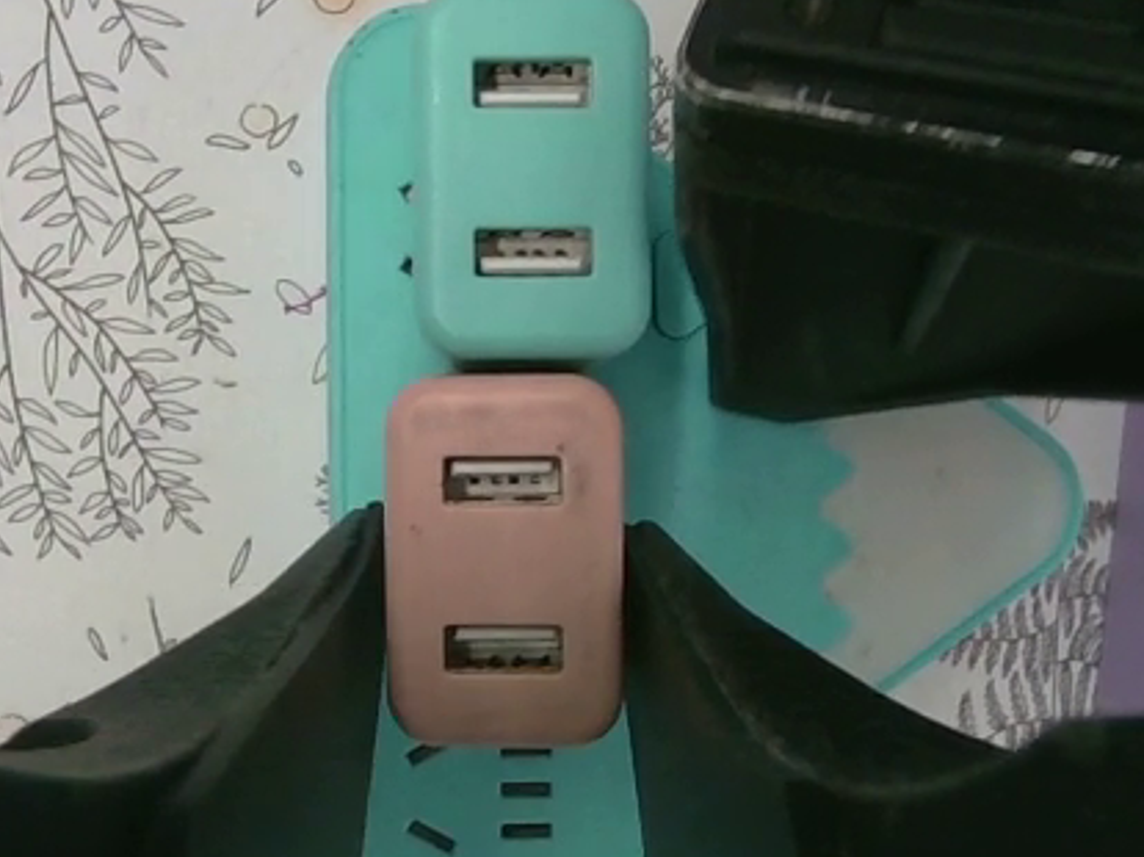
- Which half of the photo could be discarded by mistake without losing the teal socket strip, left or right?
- right
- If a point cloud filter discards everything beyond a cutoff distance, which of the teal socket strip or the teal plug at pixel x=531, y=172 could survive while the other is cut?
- the teal plug
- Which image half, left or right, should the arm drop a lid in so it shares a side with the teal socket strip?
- left
